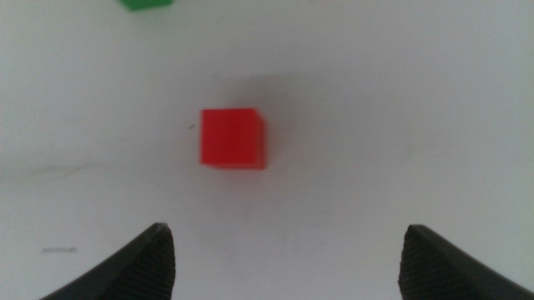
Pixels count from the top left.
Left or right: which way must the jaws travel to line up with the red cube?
Left.
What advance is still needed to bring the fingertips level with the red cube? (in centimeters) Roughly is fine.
18 centimetres.
